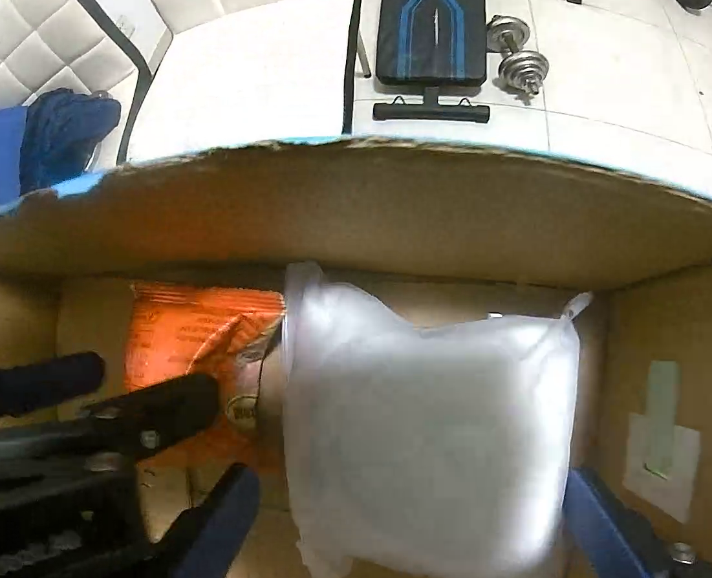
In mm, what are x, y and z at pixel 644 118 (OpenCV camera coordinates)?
(814, -558, 883)

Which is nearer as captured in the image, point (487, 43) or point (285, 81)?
point (285, 81)

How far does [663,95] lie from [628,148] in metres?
0.319

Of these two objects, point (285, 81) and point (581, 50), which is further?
point (581, 50)

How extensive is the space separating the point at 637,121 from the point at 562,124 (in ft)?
0.840

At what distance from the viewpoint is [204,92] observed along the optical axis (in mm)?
636

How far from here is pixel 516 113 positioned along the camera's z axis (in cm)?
96.1

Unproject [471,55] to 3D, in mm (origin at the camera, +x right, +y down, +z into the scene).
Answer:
(276, -642, 911)

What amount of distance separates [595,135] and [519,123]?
219 mm

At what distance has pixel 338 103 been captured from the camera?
1.892 ft

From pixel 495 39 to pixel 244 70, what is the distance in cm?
73.7

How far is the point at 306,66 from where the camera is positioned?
0.604 metres

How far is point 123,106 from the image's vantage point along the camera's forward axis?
699mm

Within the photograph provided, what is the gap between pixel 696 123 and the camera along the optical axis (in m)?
0.847

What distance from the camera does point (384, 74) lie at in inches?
39.08

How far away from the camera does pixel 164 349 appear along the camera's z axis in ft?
0.496

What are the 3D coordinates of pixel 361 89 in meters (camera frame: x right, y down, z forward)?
(-0.003, -0.586, 1.066)

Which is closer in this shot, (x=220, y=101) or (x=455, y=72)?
(x=220, y=101)

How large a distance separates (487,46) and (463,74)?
5.83 inches

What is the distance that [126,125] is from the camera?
0.676 meters

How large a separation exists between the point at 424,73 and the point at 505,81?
0.778 ft
